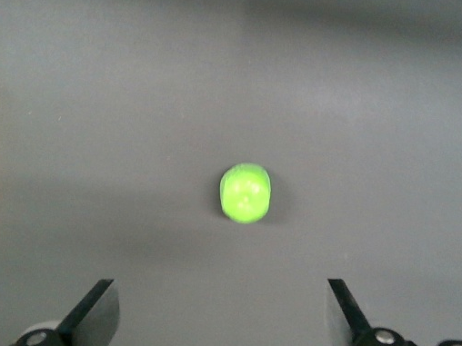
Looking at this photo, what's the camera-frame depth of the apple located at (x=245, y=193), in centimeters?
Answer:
The depth is 43.4 centimeters.
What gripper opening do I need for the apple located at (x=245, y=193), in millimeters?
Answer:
About 65 millimeters.
